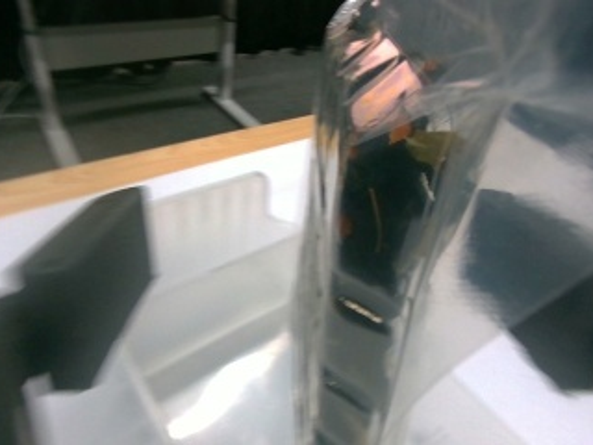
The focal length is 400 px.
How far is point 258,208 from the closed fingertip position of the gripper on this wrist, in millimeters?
158

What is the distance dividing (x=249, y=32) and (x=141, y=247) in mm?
2449

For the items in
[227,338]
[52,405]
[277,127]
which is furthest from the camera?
[277,127]

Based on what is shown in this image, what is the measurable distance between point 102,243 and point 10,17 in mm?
2064

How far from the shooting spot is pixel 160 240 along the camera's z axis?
22.1cm

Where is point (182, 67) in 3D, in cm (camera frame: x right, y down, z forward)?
(-63.0, -85.3, 218.7)

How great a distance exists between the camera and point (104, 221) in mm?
77

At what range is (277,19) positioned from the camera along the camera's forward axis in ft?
7.624

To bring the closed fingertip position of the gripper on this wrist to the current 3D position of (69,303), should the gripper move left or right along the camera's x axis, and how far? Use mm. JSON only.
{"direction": "left", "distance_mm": 38}

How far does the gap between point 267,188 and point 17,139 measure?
1.644 meters

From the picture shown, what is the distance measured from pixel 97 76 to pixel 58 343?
223.3 cm

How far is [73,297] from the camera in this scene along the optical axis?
0.217 ft

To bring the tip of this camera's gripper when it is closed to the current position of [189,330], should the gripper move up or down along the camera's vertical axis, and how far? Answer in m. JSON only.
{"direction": "down", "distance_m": 0.072}

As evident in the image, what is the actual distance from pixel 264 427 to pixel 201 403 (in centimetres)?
3.8

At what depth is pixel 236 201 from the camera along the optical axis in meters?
0.249

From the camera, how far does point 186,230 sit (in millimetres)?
230

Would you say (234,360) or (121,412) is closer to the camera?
(121,412)

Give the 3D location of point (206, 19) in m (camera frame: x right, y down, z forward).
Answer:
(-0.375, -0.845, 1.653)

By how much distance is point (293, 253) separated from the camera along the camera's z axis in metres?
0.275

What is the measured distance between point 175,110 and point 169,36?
1.090ft

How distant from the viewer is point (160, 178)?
37.9 cm

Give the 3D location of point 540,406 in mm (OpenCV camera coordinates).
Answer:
(159, 120, 267)

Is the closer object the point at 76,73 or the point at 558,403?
the point at 558,403

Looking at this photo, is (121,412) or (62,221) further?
(62,221)

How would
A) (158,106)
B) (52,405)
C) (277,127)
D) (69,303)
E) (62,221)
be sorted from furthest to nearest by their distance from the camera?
(158,106)
(277,127)
(62,221)
(52,405)
(69,303)

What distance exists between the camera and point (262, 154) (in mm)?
440

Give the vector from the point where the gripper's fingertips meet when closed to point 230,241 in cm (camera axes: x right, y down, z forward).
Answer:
(-4.2, 1.7, 14.9)
